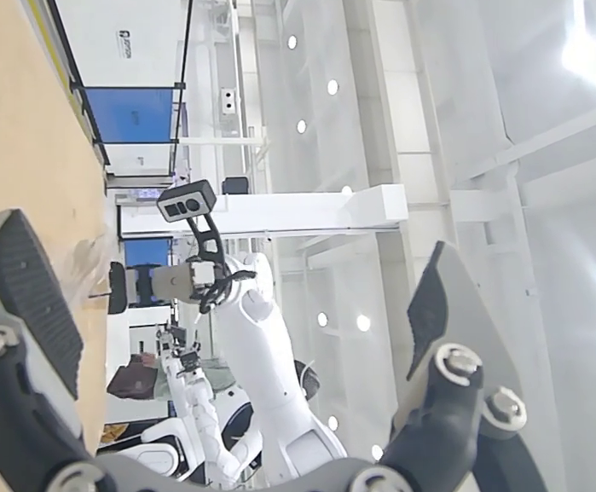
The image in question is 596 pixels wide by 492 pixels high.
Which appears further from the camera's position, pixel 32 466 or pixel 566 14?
pixel 566 14

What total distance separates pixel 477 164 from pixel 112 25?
3518mm

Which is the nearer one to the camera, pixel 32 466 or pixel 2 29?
pixel 32 466

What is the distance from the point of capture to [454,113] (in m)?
4.410

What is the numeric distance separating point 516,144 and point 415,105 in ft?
4.121

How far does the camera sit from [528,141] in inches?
146.69

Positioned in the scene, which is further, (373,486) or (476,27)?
(476,27)

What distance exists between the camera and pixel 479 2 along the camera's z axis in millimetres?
3964

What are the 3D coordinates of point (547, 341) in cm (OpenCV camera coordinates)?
(202.1, 77.8, 366.5)

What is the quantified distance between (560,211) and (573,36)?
1.354 meters

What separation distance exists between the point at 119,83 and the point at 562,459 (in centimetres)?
489.5

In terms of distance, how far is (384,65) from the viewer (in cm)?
465.8

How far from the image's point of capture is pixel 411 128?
15.366 feet

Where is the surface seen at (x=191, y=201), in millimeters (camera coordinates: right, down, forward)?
(-124, -52, 470)

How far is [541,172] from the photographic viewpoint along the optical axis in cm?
365.8

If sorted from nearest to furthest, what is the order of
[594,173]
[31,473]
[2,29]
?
[31,473] → [2,29] → [594,173]

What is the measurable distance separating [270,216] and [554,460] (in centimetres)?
339.7

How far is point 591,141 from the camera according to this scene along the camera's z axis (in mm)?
3283

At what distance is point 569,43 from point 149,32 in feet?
10.636

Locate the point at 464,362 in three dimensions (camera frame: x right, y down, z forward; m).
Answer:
(0.032, 0.023, 0.086)

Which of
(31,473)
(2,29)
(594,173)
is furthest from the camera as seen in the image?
(594,173)

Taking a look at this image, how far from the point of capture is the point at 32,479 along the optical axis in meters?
0.060

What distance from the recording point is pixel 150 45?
9.962 ft
